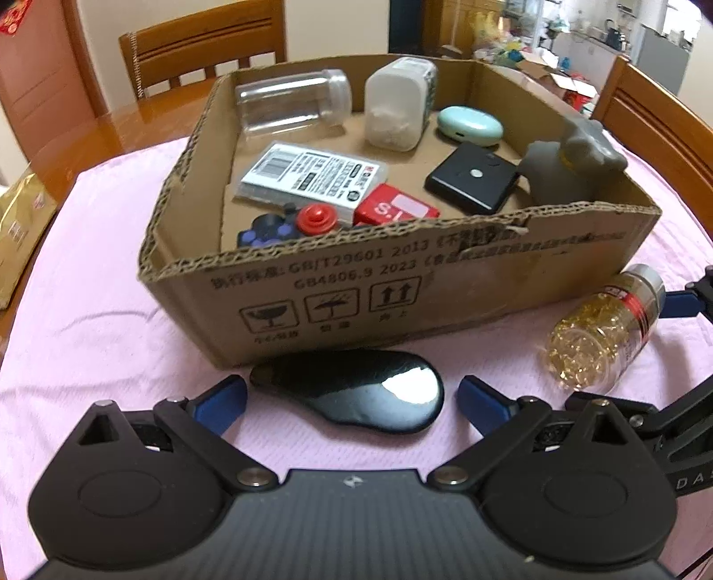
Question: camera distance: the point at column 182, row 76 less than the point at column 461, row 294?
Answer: no

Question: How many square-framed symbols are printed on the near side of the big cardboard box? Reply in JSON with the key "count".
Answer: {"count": 3}

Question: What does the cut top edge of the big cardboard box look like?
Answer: It shows the wavy, ridged layers of corrugated cardboard.

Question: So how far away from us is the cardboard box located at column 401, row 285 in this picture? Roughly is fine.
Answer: 0.12 metres

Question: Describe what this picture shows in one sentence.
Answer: A black gripper is around a glossy black oval object on a pink cloth, in front of an open cardboard box holding assorted small items.

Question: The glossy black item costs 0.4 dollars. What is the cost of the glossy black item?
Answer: 0.4 dollars

